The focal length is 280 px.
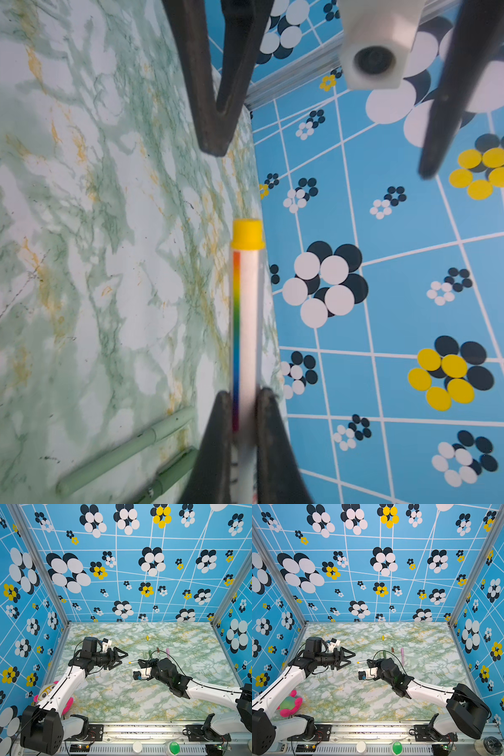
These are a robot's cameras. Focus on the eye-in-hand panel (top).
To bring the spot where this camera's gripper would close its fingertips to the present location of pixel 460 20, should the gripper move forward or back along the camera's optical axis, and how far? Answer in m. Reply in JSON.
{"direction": "back", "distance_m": 0.038}

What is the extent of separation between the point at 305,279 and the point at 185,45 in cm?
54.5

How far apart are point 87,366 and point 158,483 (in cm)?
11.9

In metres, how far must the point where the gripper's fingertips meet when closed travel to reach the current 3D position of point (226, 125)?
0.098

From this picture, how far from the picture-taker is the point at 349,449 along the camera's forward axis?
20.34 inches

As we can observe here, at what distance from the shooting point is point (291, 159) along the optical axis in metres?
0.668

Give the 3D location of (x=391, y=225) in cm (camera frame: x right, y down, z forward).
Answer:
(26.5, -4.9, 55.2)

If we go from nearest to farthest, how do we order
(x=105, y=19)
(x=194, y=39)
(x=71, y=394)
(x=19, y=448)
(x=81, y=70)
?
(x=194, y=39) → (x=19, y=448) → (x=71, y=394) → (x=81, y=70) → (x=105, y=19)

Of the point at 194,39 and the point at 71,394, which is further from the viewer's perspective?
the point at 71,394

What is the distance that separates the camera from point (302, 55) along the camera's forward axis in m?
0.644

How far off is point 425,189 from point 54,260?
585 millimetres

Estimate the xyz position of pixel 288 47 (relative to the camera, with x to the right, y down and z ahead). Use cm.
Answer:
(8.0, -43.0, 62.5)

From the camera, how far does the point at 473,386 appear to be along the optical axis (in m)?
0.458

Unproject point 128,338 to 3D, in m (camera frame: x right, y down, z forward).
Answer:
(-0.116, 0.076, 0.261)

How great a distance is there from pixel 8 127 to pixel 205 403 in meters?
0.322

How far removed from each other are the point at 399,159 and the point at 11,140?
23.70 inches

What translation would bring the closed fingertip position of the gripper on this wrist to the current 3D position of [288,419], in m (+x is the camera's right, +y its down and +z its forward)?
(0.076, 0.261, 0.471)

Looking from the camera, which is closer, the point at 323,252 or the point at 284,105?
the point at 323,252

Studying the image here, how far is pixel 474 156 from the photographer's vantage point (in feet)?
1.671

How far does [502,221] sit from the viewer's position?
18.67 inches

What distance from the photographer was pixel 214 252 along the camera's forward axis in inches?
16.74

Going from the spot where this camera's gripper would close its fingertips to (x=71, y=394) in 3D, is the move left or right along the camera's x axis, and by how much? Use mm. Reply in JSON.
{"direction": "left", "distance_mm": 131}

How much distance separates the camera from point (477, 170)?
0.504m

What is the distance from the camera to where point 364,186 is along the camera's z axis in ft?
1.921

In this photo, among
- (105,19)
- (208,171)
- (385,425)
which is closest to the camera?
(105,19)

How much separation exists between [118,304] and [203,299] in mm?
132

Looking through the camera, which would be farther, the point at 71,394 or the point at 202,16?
the point at 71,394
